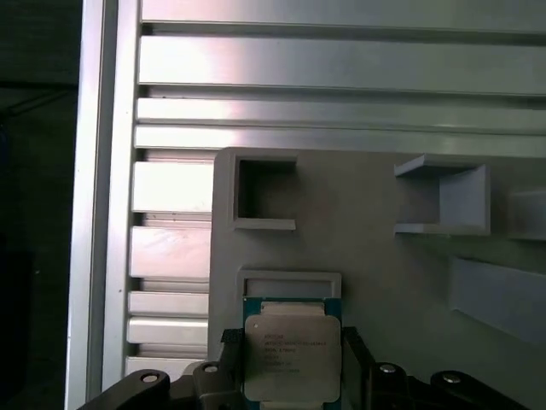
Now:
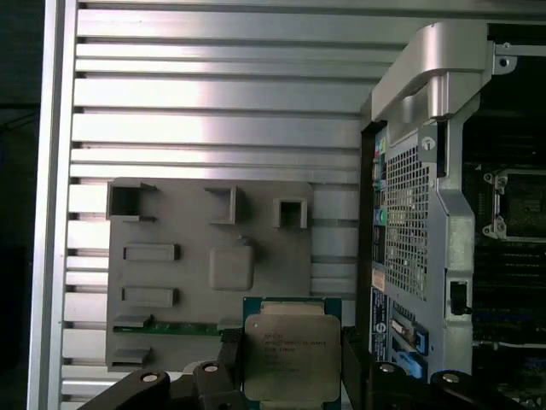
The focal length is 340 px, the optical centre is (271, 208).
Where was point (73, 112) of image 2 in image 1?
[140, 35]
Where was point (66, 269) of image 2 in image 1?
[128, 313]
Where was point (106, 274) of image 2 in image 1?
[201, 323]
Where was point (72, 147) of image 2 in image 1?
[137, 96]
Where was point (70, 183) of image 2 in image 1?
[134, 158]
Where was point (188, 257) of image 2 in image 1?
[357, 293]
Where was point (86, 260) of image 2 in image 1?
[165, 297]
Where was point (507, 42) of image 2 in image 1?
out of view
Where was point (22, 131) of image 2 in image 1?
[29, 119]
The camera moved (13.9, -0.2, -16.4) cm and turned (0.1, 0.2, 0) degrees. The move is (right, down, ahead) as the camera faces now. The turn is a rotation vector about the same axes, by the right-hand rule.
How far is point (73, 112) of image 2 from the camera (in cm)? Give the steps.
In image 1: (140, 35)
Lens distortion: small
Without the rotation = (140, 35) rotated by (-0.1, -0.2, 0) degrees = (139, 36)
Parallax in y = 36 - 112 = -76 px
Pixels from centre = 36 - 208 = -172 px
Depth = (focal length * move down - pixels from centre * move ahead) / parallax = (340 * (-0.2) - (-172) * (-16.4)) / (-76) = (-68 - 2820.8) / (-76) = -2888.8 / (-76) = 38.0 cm
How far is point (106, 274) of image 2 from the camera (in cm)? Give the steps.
In image 1: (201, 323)
Lens distortion: small
Without the rotation = (201, 323) rotated by (-0.1, -0.2, 0) degrees = (200, 324)
Parallax in x = 200 - 106 = 94 px
Pixels from centre = 200 - 271 = -71 px
Depth = (focal length * move right - pixels from centre * move ahead) / parallax = (340 * 13.9 - (-71) * (-16.4)) / 94 = (4726 - 1164.4) / 94 = 3561.6 / 94 = 37.9 cm
